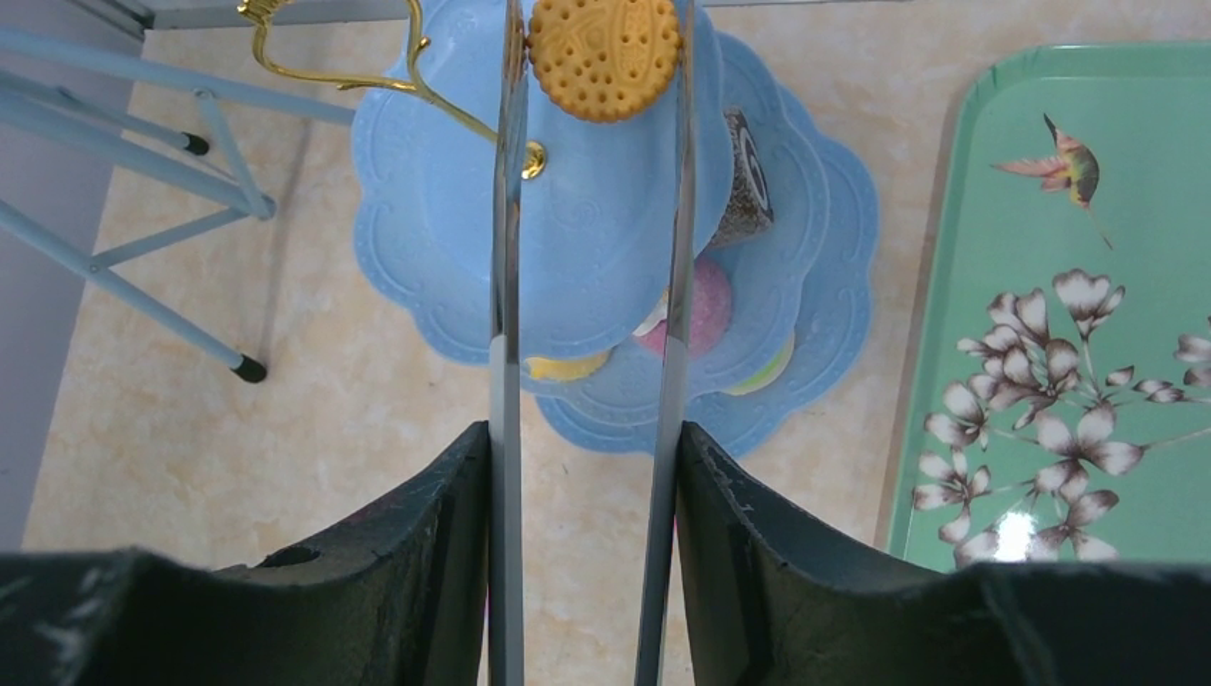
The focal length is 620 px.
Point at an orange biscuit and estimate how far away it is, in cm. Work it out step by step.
Pixel: (603, 42)
Edges: (531, 61), (676, 61)
Size in the image = 676 − 531 = 145 px
Physical size ≈ 3.9 cm
Depth = focal length × physical size / size in the image = 620 × 3.9 / 145 = 16.7 cm
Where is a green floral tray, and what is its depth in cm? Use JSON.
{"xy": [1057, 453], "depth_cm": 33.0}
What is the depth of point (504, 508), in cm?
12.6
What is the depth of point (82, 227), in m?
0.672
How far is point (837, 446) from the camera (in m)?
0.372
